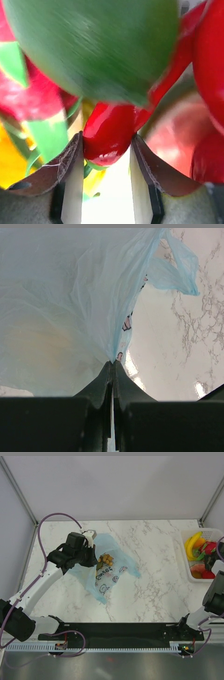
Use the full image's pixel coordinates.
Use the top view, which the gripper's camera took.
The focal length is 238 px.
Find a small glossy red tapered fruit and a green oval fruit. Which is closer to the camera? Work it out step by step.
Small glossy red tapered fruit: at (107, 132), depth ≈ 12.5 cm
Green oval fruit: at (88, 26), depth ≈ 8.6 cm
Compare the depths: 8.6 < 12.5
Answer: green oval fruit
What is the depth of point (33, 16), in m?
0.088
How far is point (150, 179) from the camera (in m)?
0.078
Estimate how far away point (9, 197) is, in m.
0.036
